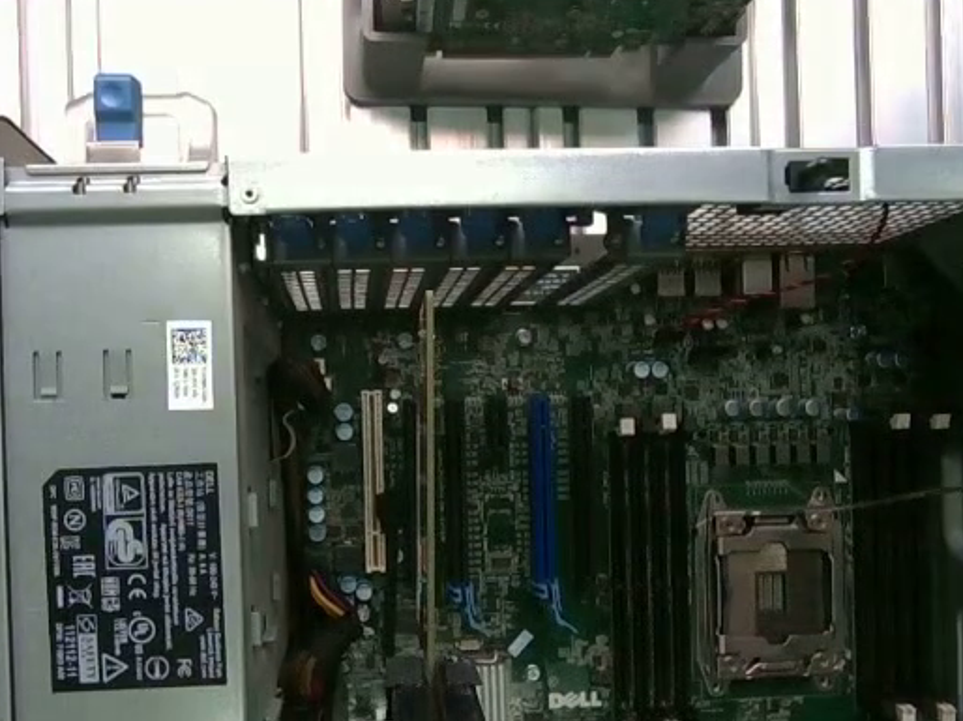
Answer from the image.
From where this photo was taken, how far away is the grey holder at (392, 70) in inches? 14.2
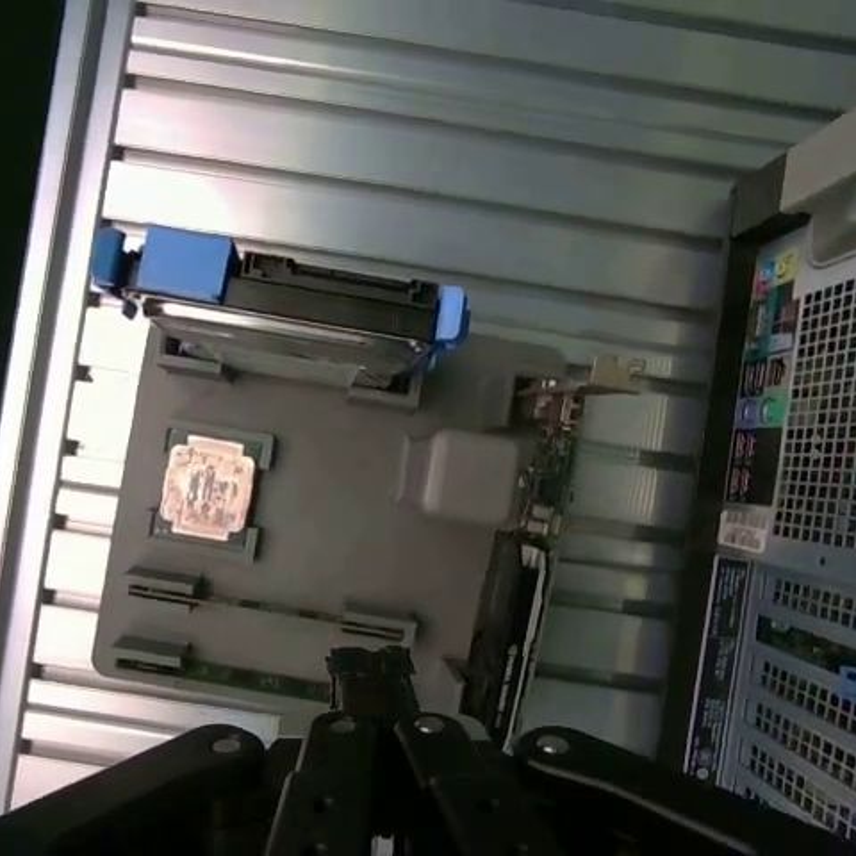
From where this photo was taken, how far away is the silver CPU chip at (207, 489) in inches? 13.7
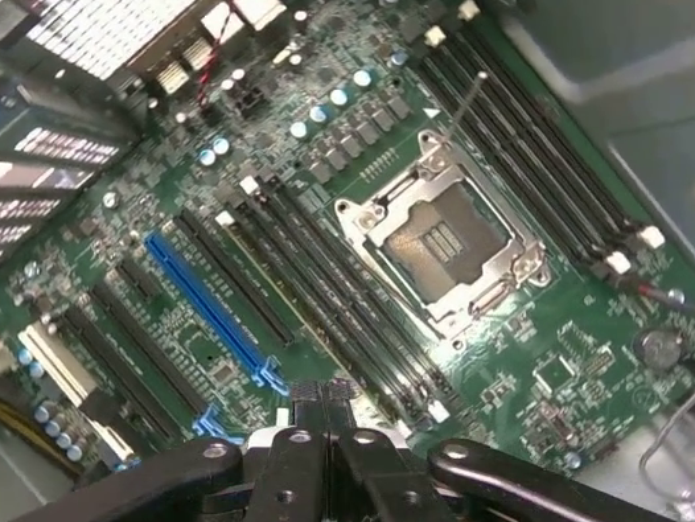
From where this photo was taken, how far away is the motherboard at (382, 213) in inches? 10.6
